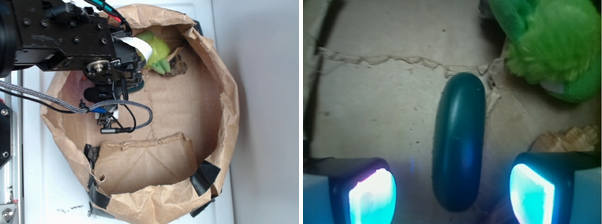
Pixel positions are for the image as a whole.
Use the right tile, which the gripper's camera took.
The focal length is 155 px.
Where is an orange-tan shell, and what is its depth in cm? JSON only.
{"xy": [566, 139], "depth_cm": 7.5}
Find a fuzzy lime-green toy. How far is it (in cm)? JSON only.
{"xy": [550, 44], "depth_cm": 5.6}
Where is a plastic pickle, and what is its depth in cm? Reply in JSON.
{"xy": [458, 142], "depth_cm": 7.1}
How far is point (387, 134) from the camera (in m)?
0.091
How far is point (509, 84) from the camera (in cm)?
9.1
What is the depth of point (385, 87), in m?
0.092
